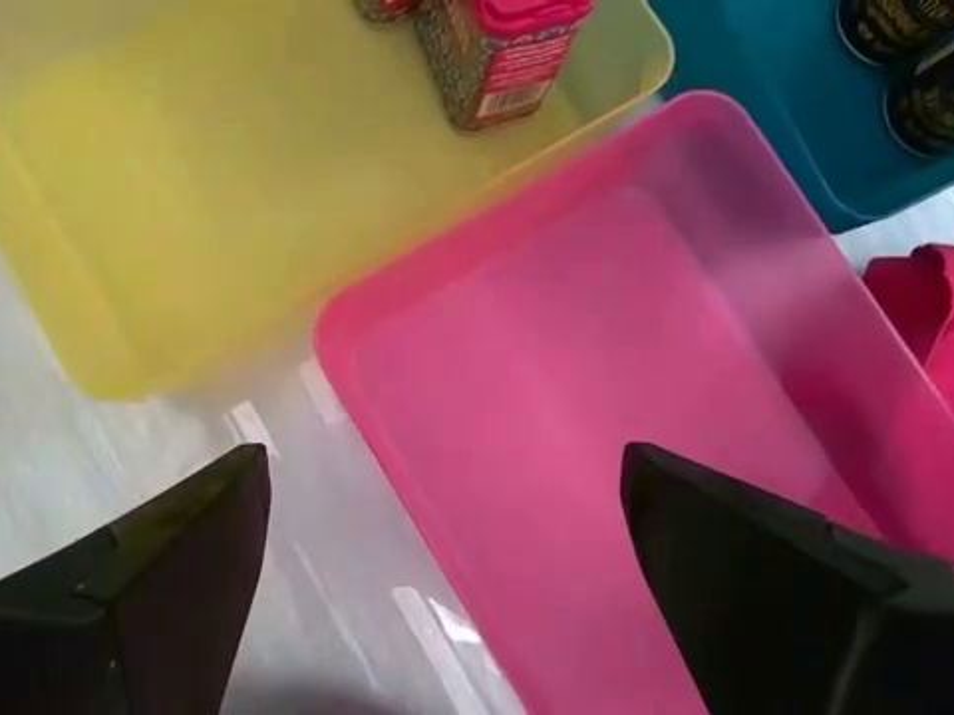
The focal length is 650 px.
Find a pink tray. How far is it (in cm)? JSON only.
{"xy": [640, 398], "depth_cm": 29.4}
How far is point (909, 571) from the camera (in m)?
0.063
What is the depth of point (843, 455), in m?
0.283
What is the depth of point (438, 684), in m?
0.274
